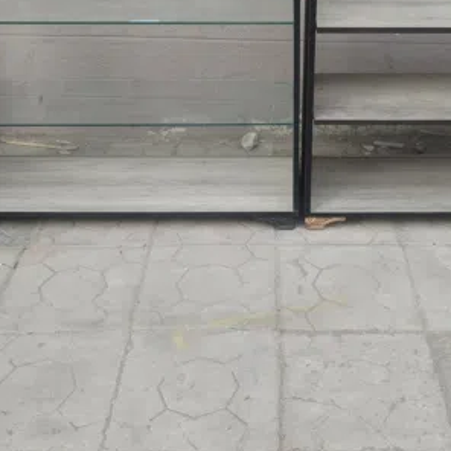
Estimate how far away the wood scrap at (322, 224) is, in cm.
242.0
